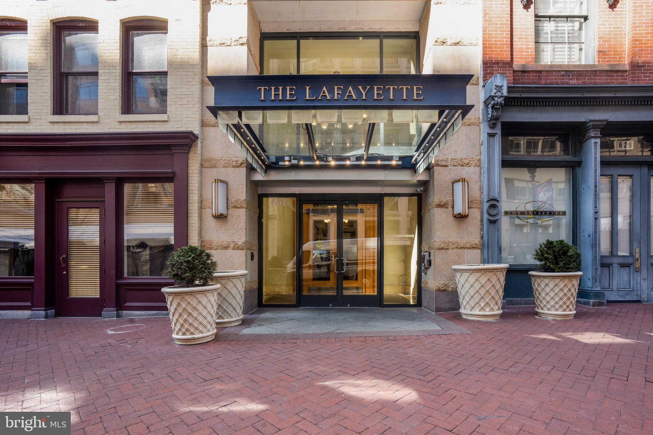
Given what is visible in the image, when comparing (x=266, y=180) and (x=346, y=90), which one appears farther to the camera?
(x=266, y=180)

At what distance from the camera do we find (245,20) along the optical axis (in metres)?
8.17

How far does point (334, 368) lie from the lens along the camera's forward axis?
15.4 ft

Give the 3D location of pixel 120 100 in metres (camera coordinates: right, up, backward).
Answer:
(-4.86, 2.76, -8.24)

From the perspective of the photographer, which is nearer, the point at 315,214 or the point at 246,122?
the point at 246,122

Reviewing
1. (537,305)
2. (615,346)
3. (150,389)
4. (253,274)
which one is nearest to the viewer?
(150,389)

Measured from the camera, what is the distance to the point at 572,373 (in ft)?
14.4

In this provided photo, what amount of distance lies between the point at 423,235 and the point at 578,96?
4.79m

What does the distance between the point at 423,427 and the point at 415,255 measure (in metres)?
6.10

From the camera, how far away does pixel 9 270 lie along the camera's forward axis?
27.2 ft

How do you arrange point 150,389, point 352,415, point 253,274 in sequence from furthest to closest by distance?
1. point 253,274
2. point 150,389
3. point 352,415

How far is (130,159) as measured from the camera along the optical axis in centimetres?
819

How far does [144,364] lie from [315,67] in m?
8.10

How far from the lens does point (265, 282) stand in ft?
30.0

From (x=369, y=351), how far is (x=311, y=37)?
325 inches

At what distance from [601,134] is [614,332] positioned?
17.6 feet

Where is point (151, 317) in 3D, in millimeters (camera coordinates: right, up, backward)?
(-4010, -2296, -8023)

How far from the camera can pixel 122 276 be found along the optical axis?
8.25 m

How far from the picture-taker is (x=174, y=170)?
8.12 meters

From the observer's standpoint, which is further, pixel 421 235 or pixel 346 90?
pixel 421 235

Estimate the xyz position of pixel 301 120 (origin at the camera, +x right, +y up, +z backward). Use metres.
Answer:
(-0.42, 1.62, -5.84)

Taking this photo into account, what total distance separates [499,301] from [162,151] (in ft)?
26.7

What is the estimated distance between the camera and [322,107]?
5.71 meters
